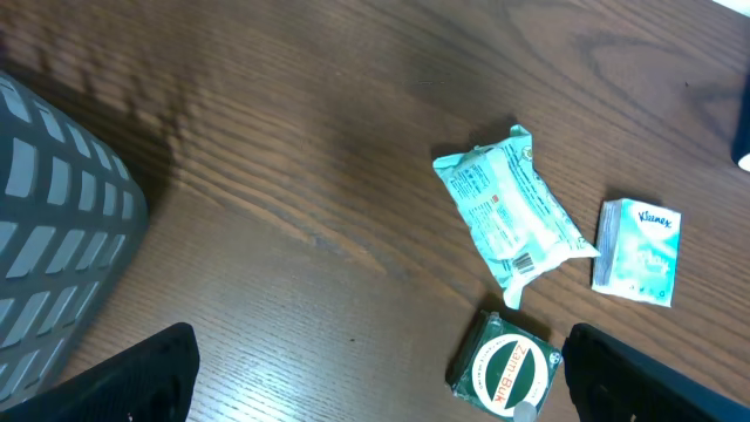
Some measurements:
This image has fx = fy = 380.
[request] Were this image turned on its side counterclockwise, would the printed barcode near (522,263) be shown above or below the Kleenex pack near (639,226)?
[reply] Below
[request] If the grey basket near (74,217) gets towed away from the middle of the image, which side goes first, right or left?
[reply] Left
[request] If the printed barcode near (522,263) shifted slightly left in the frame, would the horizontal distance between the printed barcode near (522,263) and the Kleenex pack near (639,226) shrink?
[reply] No
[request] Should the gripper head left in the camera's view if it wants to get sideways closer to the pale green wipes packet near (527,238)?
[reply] No
